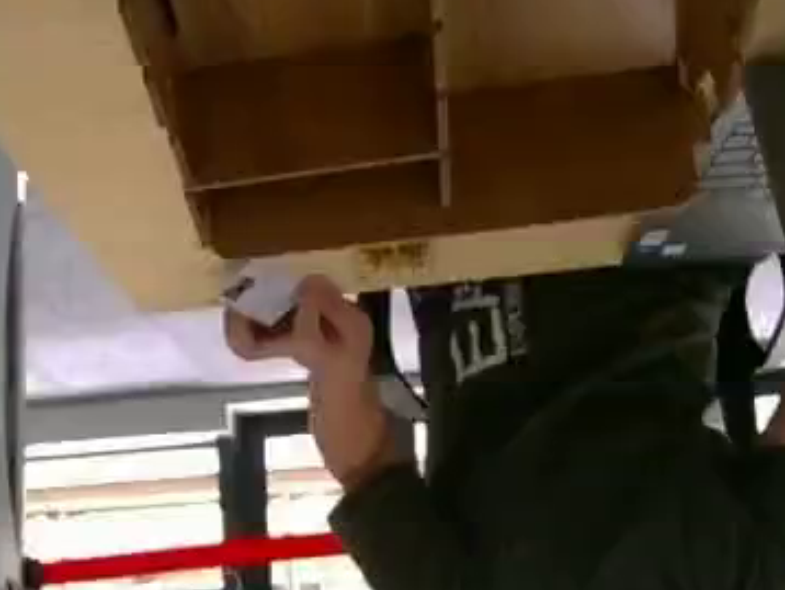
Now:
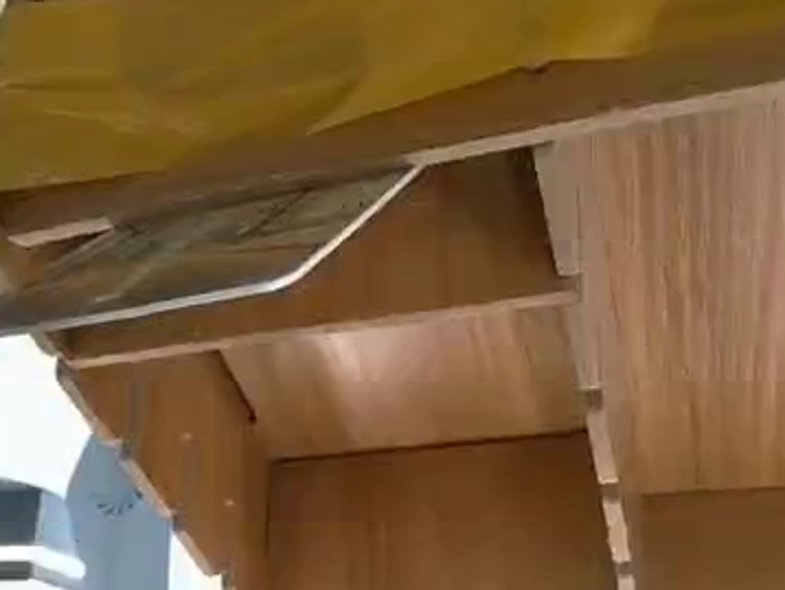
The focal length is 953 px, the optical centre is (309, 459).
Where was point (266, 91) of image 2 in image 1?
out of view
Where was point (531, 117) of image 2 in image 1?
out of view
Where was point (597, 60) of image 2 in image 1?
out of view
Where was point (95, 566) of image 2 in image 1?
out of view
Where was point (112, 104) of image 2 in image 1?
out of view
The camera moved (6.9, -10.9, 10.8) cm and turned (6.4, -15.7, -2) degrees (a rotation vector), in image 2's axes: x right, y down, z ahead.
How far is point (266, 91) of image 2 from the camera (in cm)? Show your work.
Match in image 1: out of view, so can't triangulate
Estimated depth ~ 15.1 cm
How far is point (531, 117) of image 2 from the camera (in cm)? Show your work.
Match in image 1: out of view, so can't triangulate
Estimated depth ~ 13.0 cm
